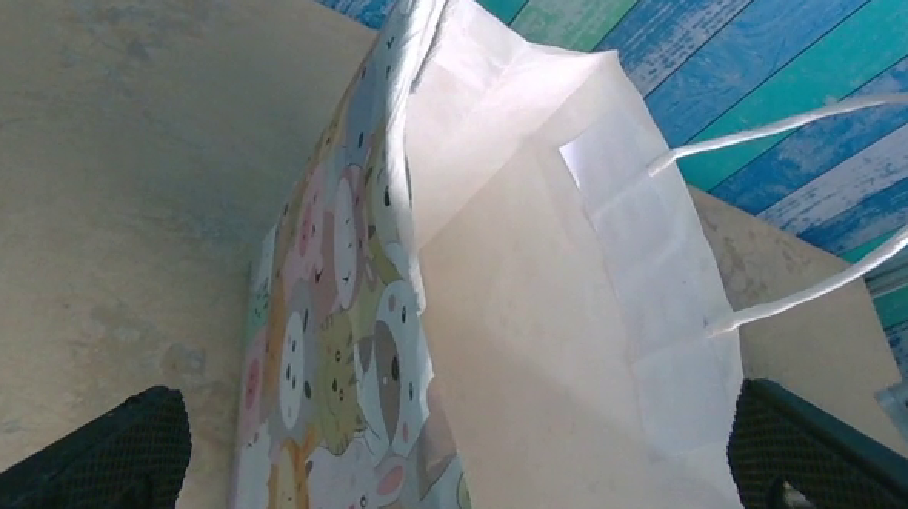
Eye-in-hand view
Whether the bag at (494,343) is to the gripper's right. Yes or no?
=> yes
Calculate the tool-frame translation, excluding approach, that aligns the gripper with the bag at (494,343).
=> right 20 mm, then down 148 mm
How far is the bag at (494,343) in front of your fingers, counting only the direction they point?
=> about 195 mm
